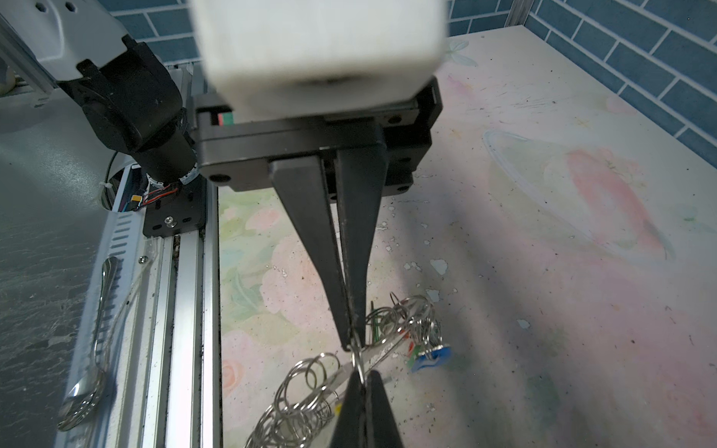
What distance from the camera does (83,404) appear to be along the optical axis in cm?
21.7

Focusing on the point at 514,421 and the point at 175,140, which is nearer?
the point at 514,421

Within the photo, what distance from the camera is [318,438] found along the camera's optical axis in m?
0.21

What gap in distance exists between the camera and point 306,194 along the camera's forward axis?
0.331 feet

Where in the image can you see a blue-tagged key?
[431, 358]

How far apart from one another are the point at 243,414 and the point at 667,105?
0.75 meters

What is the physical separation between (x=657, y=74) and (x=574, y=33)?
0.598 ft

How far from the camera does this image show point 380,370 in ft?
0.80

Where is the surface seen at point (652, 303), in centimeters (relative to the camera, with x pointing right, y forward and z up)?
(32.2, 27.4, -8.1)

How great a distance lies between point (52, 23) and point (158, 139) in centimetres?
11.4

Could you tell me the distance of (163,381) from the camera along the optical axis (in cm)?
24.3

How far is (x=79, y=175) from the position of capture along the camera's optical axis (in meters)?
0.39

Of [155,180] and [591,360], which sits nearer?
[591,360]

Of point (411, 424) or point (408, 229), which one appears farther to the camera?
point (408, 229)

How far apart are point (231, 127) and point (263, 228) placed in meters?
0.24

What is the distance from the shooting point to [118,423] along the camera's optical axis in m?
0.22

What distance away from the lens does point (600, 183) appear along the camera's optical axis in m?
0.37

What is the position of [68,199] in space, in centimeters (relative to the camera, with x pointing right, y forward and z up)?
(-39.7, 36.1, 3.1)
